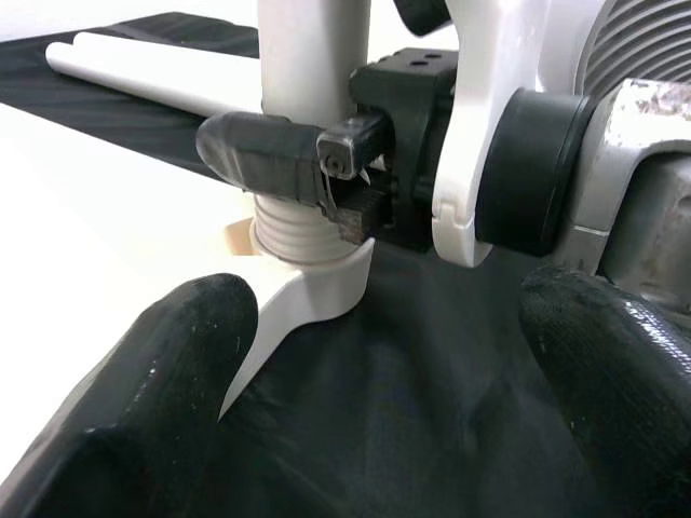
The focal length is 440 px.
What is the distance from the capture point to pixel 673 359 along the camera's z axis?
0.06 meters

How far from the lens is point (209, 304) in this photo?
79 millimetres

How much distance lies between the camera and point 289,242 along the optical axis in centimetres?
16.6

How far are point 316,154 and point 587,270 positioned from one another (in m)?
0.07

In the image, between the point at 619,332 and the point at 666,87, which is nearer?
the point at 619,332

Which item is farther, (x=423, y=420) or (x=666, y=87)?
(x=423, y=420)

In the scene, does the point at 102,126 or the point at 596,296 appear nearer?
the point at 596,296

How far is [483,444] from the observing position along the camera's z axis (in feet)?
0.48

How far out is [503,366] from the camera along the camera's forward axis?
170 millimetres

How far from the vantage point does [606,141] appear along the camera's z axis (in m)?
0.09

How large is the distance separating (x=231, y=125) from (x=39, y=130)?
239 millimetres

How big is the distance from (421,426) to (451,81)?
0.359 ft

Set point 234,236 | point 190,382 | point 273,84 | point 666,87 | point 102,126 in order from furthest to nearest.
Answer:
1. point 102,126
2. point 234,236
3. point 273,84
4. point 666,87
5. point 190,382

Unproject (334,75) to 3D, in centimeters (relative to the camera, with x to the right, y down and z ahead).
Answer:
(-0.5, -5.5, 13.2)

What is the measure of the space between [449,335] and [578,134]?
0.10 metres

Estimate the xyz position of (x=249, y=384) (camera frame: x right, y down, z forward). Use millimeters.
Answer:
(-37, 47, 162)

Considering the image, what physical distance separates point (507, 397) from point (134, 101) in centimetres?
35.6

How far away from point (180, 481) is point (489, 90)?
96 mm

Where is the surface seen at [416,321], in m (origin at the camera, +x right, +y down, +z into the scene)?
(0.028, 0.027, 0.187)

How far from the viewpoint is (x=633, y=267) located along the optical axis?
0.10 metres

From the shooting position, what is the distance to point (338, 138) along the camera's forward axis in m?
0.10

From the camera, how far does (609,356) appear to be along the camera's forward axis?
0.221ft

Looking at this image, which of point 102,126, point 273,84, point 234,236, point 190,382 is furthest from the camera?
point 102,126
